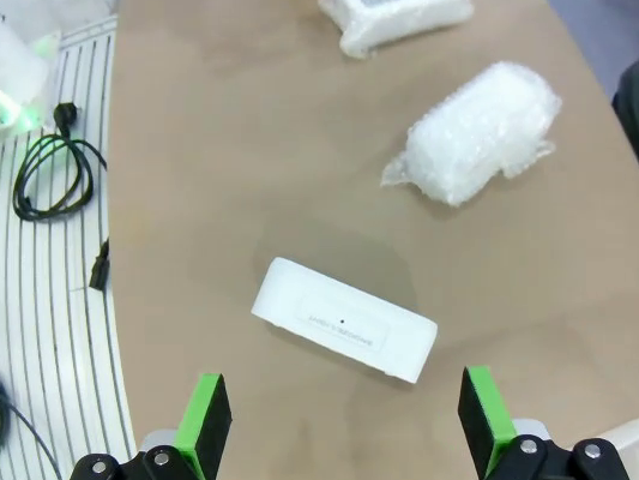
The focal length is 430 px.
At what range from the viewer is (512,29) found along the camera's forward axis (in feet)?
1.59

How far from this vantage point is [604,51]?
1.67m

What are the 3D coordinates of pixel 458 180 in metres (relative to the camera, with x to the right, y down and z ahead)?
(0.115, -0.050, 0.349)

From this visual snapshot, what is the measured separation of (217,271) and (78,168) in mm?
345

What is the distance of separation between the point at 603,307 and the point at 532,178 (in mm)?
152

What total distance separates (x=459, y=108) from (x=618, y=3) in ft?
8.14

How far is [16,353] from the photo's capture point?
50.2 centimetres

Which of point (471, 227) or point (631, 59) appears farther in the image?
point (631, 59)

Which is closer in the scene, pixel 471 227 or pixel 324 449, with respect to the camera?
pixel 324 449

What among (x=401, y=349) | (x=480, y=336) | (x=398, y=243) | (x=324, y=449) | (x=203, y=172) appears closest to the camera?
(x=401, y=349)

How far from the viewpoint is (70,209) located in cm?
55.4

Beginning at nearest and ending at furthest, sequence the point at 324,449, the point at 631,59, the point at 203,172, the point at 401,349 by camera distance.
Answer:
the point at 401,349 → the point at 324,449 → the point at 203,172 → the point at 631,59

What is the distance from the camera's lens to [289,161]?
42.6 cm

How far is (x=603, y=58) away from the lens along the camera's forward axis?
5.431 ft

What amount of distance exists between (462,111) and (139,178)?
12.61 inches

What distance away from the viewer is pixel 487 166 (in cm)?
35.5

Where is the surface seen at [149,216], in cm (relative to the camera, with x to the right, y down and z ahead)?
(-16.9, -2.4, 41.3)

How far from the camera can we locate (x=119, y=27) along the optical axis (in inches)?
19.84

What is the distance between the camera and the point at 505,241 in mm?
394

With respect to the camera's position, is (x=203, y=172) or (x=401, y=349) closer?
(x=401, y=349)

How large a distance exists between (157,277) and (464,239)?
291 mm

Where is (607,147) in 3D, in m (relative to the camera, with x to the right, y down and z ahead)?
(0.334, -0.113, 0.426)

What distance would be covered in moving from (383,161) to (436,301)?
0.15m
